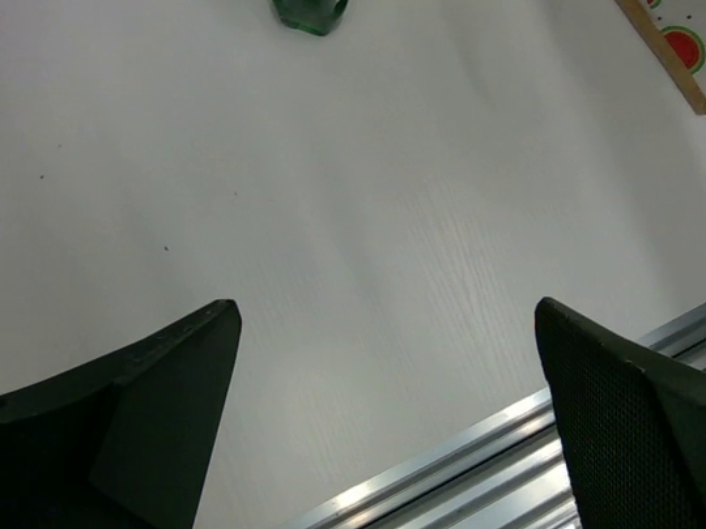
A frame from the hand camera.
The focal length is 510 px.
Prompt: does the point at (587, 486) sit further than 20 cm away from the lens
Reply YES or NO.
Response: NO

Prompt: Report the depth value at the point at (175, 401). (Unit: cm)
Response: 11.3

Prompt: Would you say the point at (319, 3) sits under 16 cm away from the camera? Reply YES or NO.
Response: NO

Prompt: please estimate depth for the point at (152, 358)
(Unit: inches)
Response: 4.1

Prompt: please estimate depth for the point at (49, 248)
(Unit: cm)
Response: 34.2

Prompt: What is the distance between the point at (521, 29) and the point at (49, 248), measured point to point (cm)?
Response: 38.9

